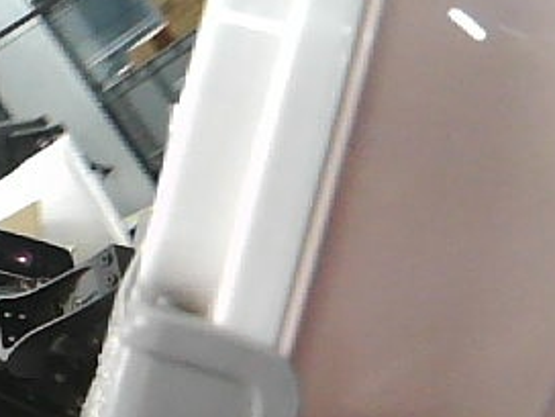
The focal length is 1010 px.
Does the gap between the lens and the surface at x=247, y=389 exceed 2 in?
Yes.
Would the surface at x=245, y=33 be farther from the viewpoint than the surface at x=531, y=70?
No.
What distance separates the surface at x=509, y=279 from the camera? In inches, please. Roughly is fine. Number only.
5
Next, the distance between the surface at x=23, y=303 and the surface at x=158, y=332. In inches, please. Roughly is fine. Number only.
16
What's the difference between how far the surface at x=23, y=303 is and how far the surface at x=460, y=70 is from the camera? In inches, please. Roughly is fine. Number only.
14
